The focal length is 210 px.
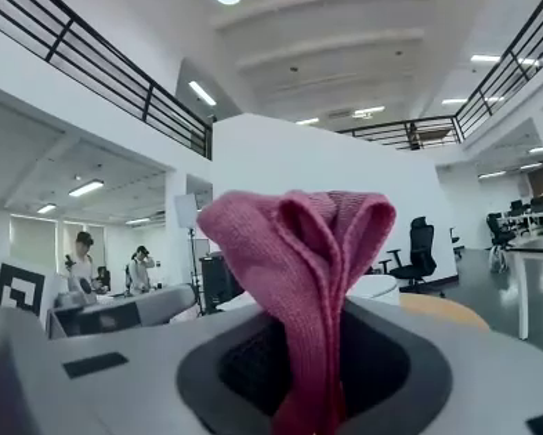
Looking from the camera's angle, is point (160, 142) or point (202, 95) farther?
point (202, 95)

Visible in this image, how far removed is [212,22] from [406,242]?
21.493 feet

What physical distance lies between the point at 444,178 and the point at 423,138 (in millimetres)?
1392

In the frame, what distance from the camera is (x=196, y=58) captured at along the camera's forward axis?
3.971 meters

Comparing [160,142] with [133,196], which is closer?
[160,142]

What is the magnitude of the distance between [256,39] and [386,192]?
208.03 inches

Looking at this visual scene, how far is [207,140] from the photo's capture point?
4329 mm

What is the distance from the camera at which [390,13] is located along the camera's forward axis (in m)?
3.328

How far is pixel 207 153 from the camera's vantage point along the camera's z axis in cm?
434.8

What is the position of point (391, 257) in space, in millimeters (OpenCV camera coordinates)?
(1784, 652, 2822)

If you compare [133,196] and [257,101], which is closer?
[133,196]

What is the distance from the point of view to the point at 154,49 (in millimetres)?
2957

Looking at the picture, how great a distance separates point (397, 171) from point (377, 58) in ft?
15.696

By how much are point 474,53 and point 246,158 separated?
716.0 centimetres

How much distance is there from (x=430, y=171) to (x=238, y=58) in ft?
19.374

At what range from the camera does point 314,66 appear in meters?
5.447

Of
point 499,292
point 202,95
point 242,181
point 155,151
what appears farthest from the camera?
point 202,95

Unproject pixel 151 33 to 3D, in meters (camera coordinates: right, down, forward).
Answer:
(-2.369, -3.152, 2.822)

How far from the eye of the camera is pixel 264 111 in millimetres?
7535

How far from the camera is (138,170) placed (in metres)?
3.570

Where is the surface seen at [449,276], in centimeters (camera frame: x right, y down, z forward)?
(271.8, 103.3, 251.3)

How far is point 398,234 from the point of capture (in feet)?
9.309

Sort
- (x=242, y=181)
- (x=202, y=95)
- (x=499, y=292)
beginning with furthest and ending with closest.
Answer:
(x=202, y=95) > (x=242, y=181) > (x=499, y=292)
